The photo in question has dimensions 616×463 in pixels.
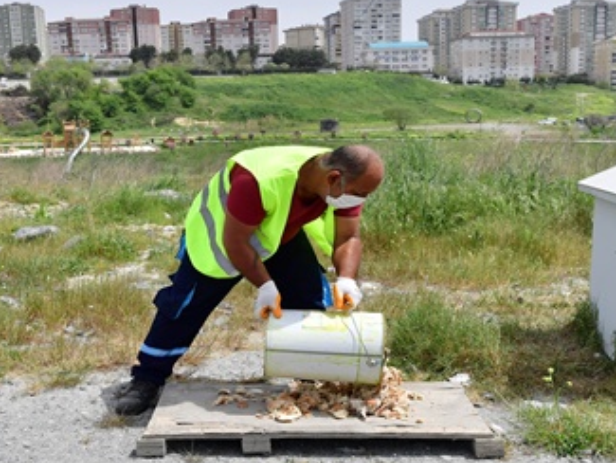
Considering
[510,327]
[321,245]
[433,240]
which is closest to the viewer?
[321,245]

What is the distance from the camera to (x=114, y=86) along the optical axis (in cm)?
7109

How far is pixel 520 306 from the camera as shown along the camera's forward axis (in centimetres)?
637

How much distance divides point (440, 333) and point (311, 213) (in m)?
1.41

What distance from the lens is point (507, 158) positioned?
11.1m

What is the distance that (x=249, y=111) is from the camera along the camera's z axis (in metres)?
65.6

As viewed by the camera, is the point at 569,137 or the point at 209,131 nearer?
the point at 569,137

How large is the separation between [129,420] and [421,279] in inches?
145

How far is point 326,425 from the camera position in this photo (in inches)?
150

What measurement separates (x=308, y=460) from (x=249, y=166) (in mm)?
1421

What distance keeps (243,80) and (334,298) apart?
254 feet

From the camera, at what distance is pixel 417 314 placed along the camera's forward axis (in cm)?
528

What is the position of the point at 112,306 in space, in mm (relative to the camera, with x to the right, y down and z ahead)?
(-1498, 574, 6086)

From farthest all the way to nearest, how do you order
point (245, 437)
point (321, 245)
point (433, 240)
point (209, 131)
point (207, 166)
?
point (209, 131) → point (207, 166) → point (433, 240) → point (321, 245) → point (245, 437)

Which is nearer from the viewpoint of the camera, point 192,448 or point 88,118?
point 192,448

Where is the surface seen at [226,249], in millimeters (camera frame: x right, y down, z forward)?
(-401, 88, 3940)

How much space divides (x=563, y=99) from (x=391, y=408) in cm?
8373

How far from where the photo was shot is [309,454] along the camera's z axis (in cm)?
379

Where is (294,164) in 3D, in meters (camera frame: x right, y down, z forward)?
(-0.07, -0.33, 4.00)

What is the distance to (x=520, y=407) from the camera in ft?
14.3

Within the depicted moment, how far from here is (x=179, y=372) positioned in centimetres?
504

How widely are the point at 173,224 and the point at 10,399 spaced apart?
5.83m

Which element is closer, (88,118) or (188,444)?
(188,444)
